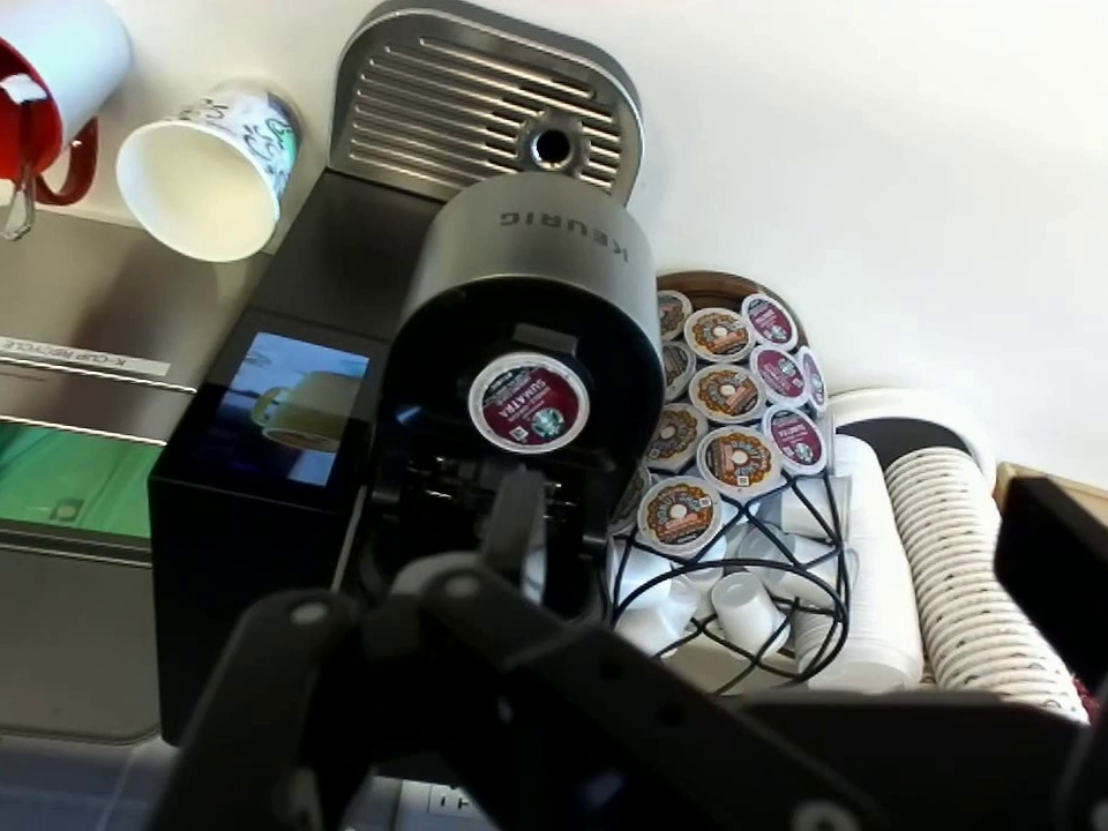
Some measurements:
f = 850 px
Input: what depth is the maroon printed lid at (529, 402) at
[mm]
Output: approx. 349 mm
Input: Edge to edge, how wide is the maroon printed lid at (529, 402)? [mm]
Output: approx. 50 mm
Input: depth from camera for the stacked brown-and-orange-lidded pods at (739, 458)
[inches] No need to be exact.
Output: approx. 20 in
